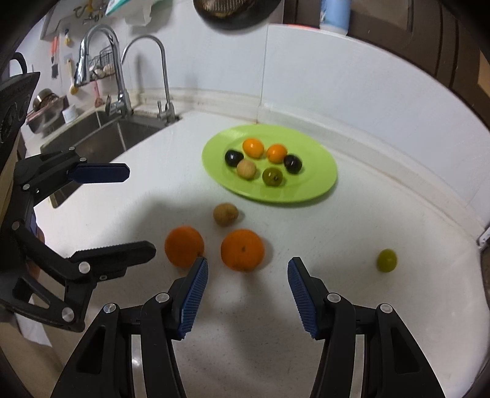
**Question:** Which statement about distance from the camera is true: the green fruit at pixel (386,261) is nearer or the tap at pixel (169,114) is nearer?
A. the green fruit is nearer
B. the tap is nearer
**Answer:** A

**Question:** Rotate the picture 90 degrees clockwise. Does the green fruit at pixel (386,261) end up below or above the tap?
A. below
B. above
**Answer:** A

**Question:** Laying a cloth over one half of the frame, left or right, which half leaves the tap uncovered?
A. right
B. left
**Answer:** A

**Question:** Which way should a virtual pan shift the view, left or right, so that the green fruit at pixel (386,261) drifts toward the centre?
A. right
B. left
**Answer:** A

